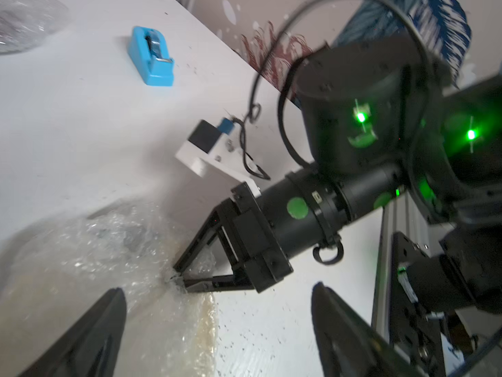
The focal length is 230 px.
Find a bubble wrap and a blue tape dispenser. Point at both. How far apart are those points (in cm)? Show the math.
Bubble wrap: at (119, 247), depth ≈ 21.7 cm
Blue tape dispenser: at (147, 49), depth ≈ 38.8 cm
Gap across the image ≈ 25.7 cm
Depth gap = 38.8 − 21.7 = 17.1 cm
Total distance = √(gap across the image² + depth gap²) = √(25.7² + 17.1²) = 30.9 cm
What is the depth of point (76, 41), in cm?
36.9
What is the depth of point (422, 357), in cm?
27.6
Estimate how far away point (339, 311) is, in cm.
7.7
